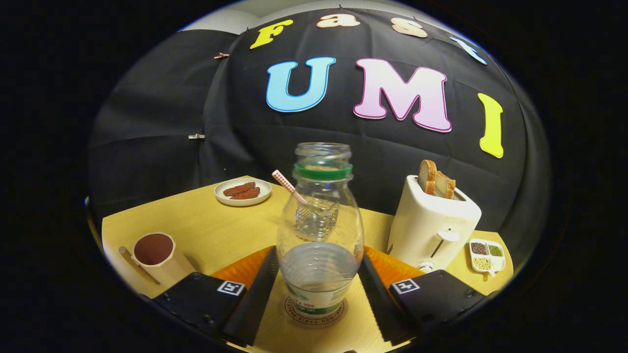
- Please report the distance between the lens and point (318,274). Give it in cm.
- Approximately 9.2 centimetres
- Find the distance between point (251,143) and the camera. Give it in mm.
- Approximately 717 millimetres
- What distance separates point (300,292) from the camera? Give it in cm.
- Approximately 9.6 centimetres
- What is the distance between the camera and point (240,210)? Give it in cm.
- Approximately 42.1 centimetres
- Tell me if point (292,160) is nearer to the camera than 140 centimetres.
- Yep
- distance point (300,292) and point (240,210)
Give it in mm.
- Approximately 387 millimetres
